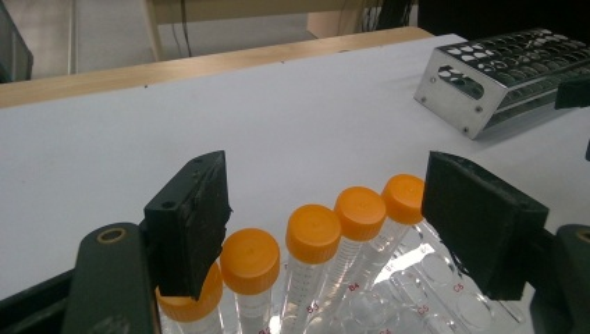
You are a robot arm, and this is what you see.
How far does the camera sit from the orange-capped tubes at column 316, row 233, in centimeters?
~11 cm
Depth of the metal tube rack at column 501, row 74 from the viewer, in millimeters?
~331 mm
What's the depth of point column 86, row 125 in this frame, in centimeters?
~32 cm
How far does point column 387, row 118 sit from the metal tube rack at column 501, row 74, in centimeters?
~13 cm
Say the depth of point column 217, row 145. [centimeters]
~32 cm
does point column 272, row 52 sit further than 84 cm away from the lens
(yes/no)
No
